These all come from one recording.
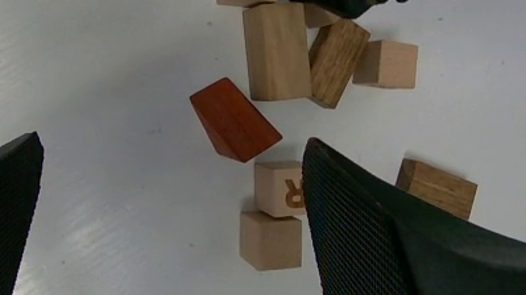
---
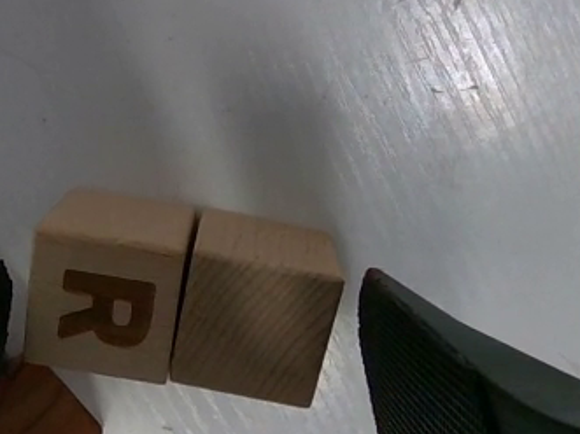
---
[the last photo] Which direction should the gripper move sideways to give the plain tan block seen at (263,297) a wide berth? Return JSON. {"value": "left"}
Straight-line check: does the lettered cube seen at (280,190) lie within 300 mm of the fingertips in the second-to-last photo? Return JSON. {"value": true}
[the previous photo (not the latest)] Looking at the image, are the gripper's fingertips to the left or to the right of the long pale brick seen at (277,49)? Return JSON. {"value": "left"}
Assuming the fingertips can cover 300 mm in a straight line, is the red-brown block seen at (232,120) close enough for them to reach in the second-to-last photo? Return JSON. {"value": true}
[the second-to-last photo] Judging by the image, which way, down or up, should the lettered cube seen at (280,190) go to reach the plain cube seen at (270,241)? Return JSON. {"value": "down"}
